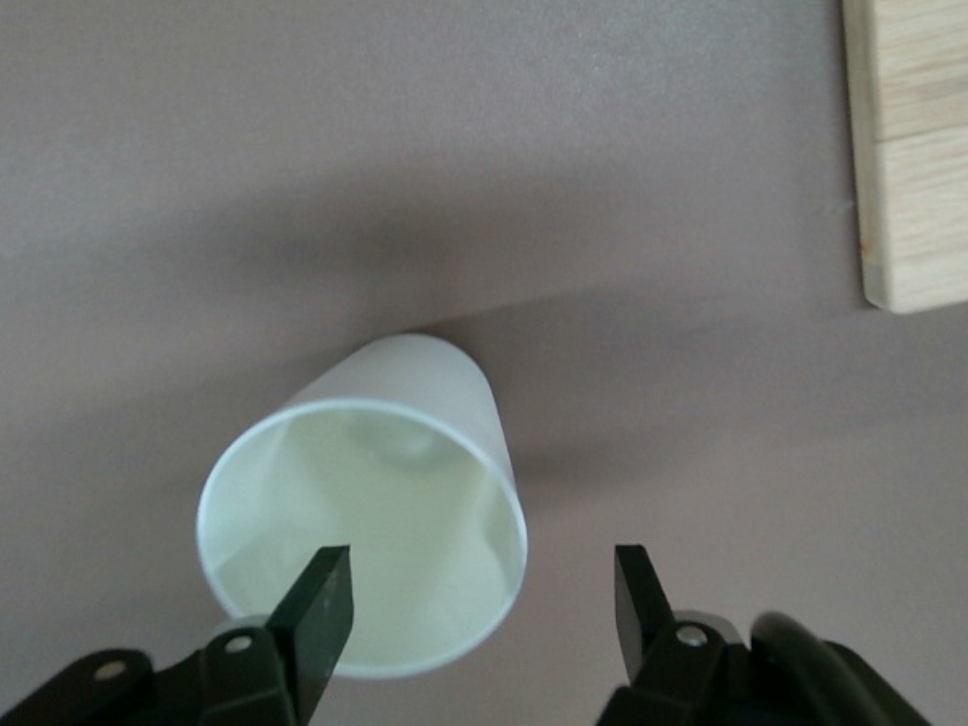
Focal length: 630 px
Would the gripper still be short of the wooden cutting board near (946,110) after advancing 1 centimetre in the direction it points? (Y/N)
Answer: Y
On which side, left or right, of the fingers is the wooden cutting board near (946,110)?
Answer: right
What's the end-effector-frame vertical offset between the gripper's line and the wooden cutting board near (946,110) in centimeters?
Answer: up 12.4
